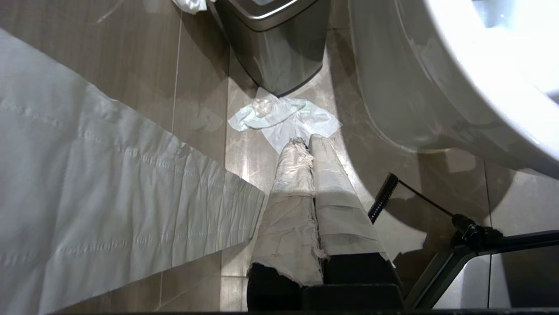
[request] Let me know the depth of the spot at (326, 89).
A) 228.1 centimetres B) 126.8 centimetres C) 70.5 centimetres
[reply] C) 70.5 centimetres
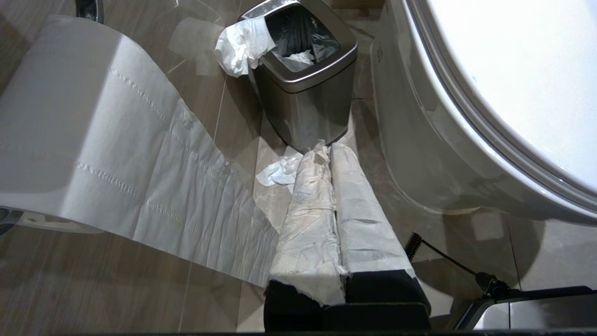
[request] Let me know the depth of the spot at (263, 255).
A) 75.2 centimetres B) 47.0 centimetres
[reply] B) 47.0 centimetres
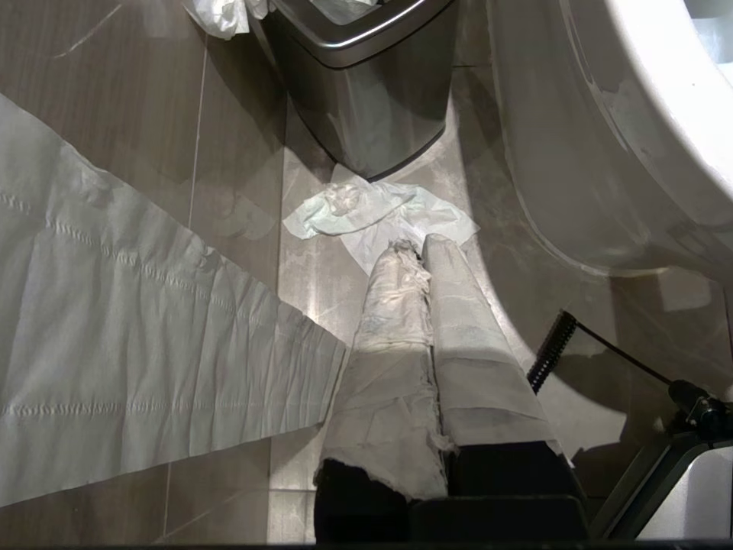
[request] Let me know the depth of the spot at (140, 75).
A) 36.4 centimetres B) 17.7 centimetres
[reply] A) 36.4 centimetres
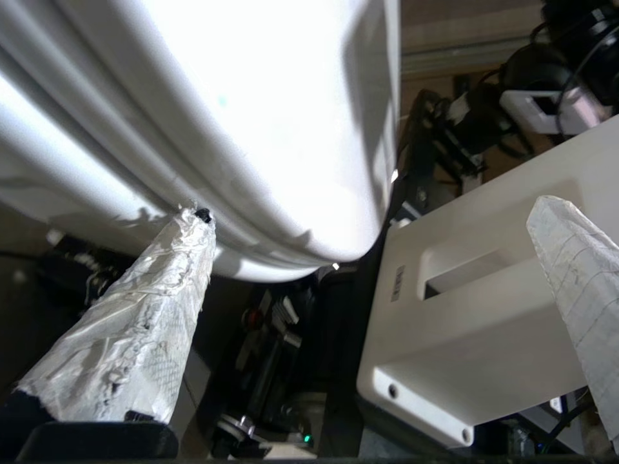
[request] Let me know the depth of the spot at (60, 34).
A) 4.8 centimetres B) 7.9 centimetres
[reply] B) 7.9 centimetres
